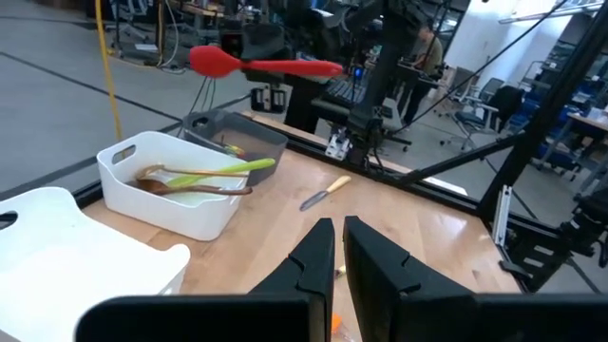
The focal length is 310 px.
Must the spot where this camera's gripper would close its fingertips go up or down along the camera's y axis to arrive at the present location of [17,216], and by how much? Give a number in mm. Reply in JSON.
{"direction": "down", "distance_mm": 25}

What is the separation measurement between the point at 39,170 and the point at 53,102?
1.14 metres

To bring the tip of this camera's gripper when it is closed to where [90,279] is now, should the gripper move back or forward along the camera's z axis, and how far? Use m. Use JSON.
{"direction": "forward", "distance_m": 0.233}

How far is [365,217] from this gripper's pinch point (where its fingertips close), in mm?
546

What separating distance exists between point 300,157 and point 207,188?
40.7 centimetres

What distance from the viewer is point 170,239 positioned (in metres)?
0.44

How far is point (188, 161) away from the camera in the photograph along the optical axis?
1.797 ft

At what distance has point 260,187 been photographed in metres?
0.62

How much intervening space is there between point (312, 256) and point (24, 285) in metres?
0.39

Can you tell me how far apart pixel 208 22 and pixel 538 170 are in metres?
5.51

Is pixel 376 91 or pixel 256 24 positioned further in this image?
pixel 376 91

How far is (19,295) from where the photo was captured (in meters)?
0.30

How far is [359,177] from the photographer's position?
0.81 meters

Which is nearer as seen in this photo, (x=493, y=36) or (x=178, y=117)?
(x=178, y=117)

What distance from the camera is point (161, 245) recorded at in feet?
1.39

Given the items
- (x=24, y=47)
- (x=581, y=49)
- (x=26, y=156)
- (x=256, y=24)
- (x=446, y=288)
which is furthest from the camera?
(x=24, y=47)

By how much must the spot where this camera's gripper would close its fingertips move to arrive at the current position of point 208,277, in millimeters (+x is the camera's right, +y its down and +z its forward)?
(-136, 114, 285)

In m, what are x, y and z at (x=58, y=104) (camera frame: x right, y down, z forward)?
(-2.116, -0.591, 2.595)

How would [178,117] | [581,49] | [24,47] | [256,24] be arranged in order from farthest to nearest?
[24,47]
[178,117]
[581,49]
[256,24]

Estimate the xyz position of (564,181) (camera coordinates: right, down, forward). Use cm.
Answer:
(380.2, 11.2, 447.8)

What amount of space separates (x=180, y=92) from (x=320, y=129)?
2.98 metres

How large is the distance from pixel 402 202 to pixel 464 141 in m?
4.16

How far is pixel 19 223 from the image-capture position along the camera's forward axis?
0.32 m

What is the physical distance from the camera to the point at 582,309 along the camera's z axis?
0.04 metres

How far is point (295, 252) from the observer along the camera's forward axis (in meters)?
0.08

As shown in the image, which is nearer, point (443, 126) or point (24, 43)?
point (24, 43)

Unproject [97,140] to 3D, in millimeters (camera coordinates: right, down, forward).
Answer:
(-1578, -258, 2302)
